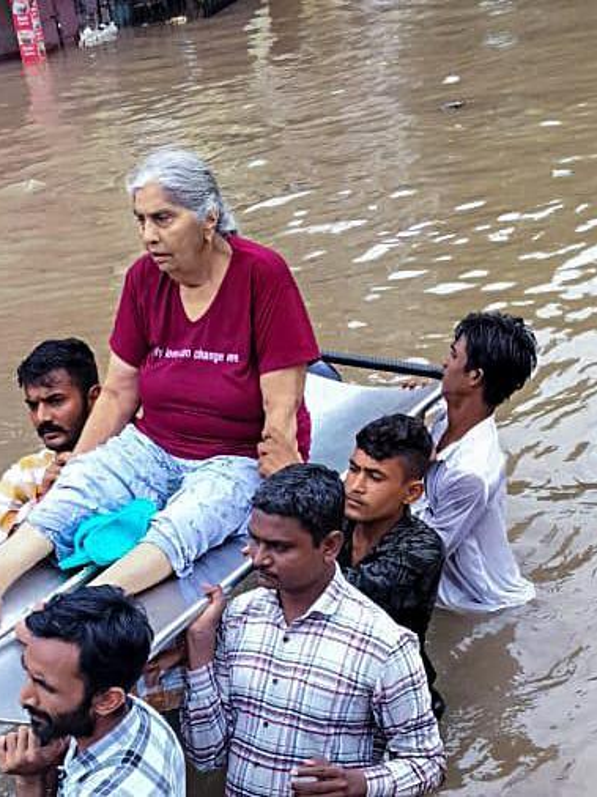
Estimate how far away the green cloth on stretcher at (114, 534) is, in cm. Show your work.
Edge pixels: (58, 561), (157, 512)
True span ≈ 36.4 cm
Span in the image = √((157 - 58)² + (561 - 512)²) = 110 px
Focal length ≈ 1200 px
Depth = focal length · true span / span in the image = 1200 · 36.4 / 110 = 397.1 cm
